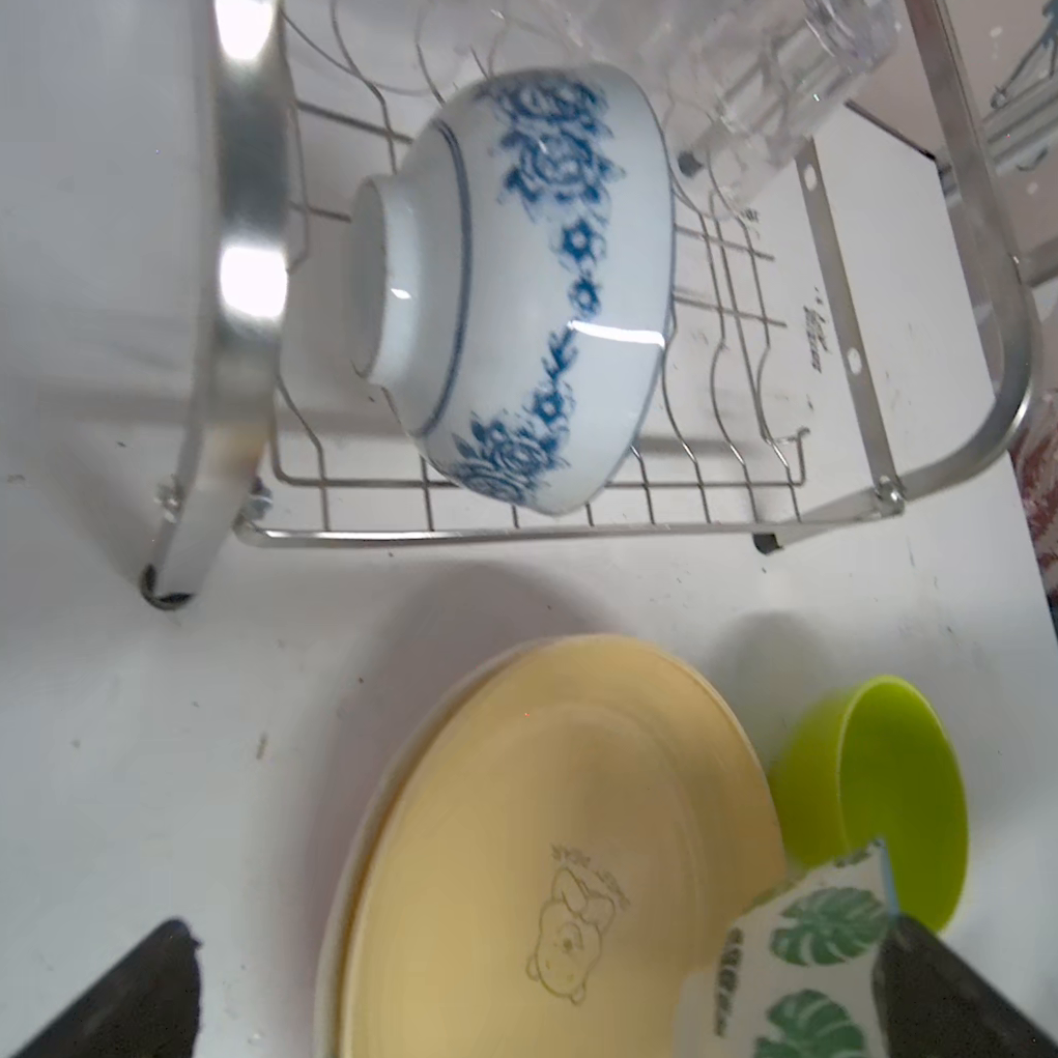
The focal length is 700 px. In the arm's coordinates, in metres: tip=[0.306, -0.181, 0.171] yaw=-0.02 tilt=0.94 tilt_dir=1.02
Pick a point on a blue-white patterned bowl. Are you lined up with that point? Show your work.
Blue-white patterned bowl: pixel (513, 247)
Where the gripper would land, going straight down: (234, 862)
Gap right in the image ≈ 0.011 m
Gap up in the image ≈ 0.128 m
Image right, in the arm's axes = (cos(yaw), sin(yaw)) = (cos(-0.02), sin(-0.02)) = (1.000, -0.020)
Image up, in the arm's axes = (-sin(yaw), cos(yaw)) = (0.020, 1.000)
Move = gap right × image right + gap up × image up = 0.011 × (1.000, -0.020) + 0.128 × (0.020, 1.000) = (0.014, 0.128) m
New position = tip + move = (0.306, -0.181) + (0.014, 0.128) = (0.320, -0.053) m
Length of the move = √(0.014² + 0.128²) = 0.129 m
Lined up (within 0.02 m)? 0.129 ≥ 0.02, so no
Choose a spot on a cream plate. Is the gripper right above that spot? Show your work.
Cream plate: pixel (575, 847)
Where the gripper would land, going straight down: (234, 862)
Gap right in the image ≈ 0.121 m
Gap up in the image ≈ -0.001 m
Image right, in the arm's axes = (cos(yaw), sin(yaw)) = (cos(-0.02), sin(-0.02)) = (1.000, -0.020)
Image up, in the arm's axes = (-sin(yaw), cos(yaw)) = (0.020, 1.000)
Move = gap right × image right + gap up × image up = 0.121 × (1.000, -0.020) + (-0.001) × (0.020, 1.000) = (0.121, -0.003) m
New position = tip + move = (0.306, -0.181) + (0.121, -0.003) = (0.427, -0.184) m
Length of the move = √(0.121² + (-0.003)²) = 0.121 m
Lined up (within 0.02 m)? 0.121 ≥ 0.02, so no
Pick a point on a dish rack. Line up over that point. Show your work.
Dish rack: pixel (279, 23)
Where the gripper would land, going straight down: (234, 862)
Gap right in the image ≈ -0.045 m (as if seen from straight overhead; perspective puts the point's pixel right of the landing spot)
Gap up in the image ≈ 0.131 m
Image right, in the arm's axes = (cos(yaw), sin(yaw)) = (cos(-0.02), sin(-0.02)) = (1.000, -0.020)
Image up, in the arm's axes = (-sin(yaw), cos(yaw)) = (0.020, 1.000)
Move = gap right × image right + gap up × image up = -0.045 × (1.000, -0.020) + 0.131 × (0.020, 1.000) = (-0.042, 0.132) m
New position = tip + move = (0.306, -0.181) + (-0.042, 0.132) = (0.264, -0.049) m
Length of the move = √((-0.042)² + 0.132²) = 0.139 m
Lined up before moving (within 0.02 m)? 0.139 ≥ 0.02, so no
